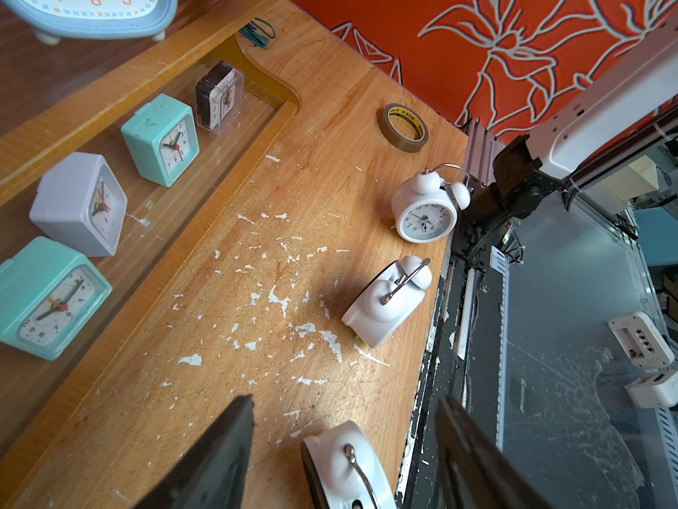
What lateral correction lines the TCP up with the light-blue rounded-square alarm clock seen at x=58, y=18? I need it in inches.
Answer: left: 6.0
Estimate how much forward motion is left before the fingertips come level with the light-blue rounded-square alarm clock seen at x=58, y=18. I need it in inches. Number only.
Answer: 5.0
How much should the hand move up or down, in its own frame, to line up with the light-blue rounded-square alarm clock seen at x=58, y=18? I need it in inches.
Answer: up: 4.8
